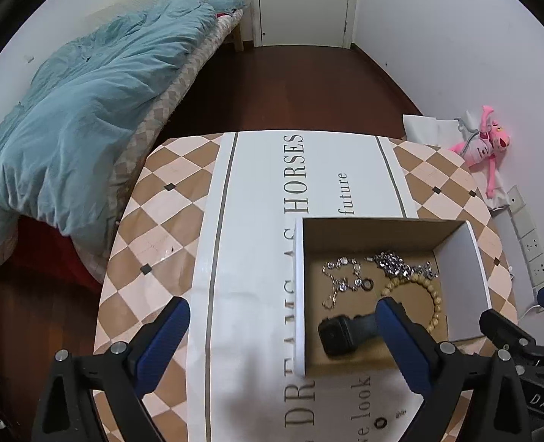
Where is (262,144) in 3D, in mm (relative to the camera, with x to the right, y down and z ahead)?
(-14, -113, 333)

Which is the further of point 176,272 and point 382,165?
point 382,165

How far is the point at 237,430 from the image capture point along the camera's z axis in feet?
0.49

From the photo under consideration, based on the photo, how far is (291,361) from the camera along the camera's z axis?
7.35 inches

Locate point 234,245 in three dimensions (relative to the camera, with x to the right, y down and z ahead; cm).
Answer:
(-4.1, 2.6, 25.1)

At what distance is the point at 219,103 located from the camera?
3.974 feet

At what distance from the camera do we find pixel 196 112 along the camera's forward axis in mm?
1183

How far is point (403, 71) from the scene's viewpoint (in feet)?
3.51

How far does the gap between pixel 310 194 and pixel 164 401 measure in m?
0.29

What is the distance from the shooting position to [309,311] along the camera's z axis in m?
0.21

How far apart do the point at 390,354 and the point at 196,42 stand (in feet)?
3.08

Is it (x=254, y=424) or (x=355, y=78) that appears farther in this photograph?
(x=355, y=78)

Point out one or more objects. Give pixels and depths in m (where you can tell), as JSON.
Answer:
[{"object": "open white cardboard box", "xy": [465, 277], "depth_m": 0.168}, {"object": "small dark ring", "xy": [379, 423]}, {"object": "blue duvet", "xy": [70, 125]}, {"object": "thin silver chain", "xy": [342, 279]}, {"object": "wooden bead bracelet", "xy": [433, 296]}, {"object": "black watch", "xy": [340, 334], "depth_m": 0.160}]

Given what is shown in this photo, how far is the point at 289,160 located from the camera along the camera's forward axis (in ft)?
1.03

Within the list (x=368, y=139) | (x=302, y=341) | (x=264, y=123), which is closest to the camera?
(x=302, y=341)

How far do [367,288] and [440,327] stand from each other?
10.2 cm

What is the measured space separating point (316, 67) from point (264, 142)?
1.59 m

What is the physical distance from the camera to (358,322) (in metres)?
0.16
